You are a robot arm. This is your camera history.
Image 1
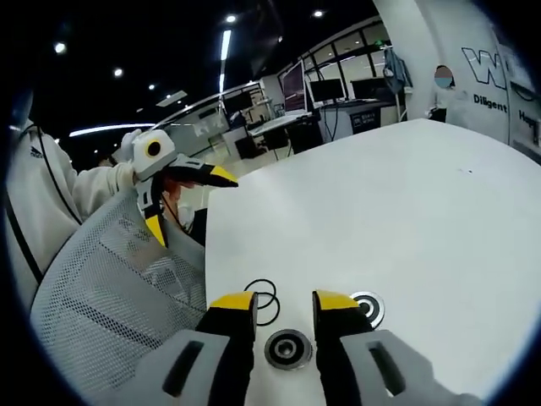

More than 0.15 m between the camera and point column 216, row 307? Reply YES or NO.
NO
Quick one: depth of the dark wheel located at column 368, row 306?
~0.127 m
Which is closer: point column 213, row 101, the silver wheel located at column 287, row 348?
The silver wheel located at column 287, row 348
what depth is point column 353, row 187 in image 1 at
~0.330 m
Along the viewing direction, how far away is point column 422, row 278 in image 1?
~0.138 m
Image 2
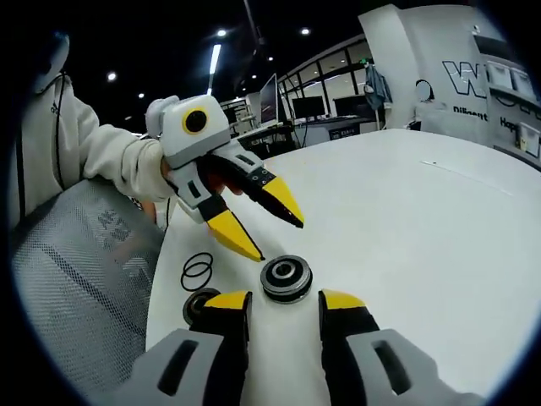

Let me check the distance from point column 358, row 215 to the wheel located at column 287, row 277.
~0.133 m
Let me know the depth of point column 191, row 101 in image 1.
~4.145 m
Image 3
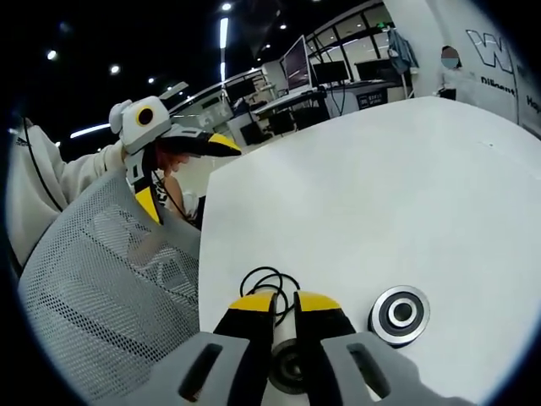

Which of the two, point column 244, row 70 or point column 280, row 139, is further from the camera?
Point column 244, row 70
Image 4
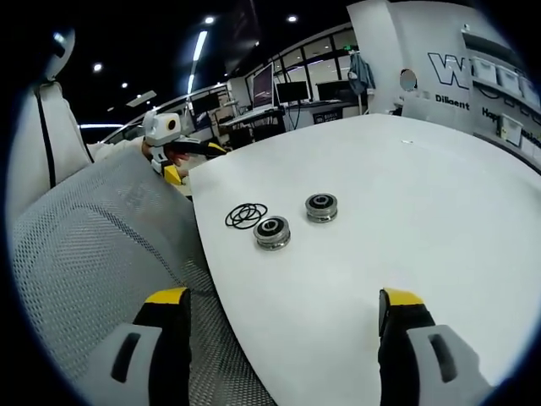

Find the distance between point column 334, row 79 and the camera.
~2.933 m
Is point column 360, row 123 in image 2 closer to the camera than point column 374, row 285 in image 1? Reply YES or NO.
NO
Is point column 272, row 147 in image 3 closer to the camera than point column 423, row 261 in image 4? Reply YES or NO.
NO
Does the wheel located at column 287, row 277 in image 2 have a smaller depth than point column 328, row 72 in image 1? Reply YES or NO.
YES
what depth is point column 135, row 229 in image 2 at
~0.239 m
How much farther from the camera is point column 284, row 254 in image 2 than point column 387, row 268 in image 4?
0.044 m
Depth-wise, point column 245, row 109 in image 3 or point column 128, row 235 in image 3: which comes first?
Point column 128, row 235 in image 3
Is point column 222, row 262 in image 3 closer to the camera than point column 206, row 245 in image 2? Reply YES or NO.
YES
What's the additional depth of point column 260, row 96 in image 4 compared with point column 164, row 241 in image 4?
~0.651 m
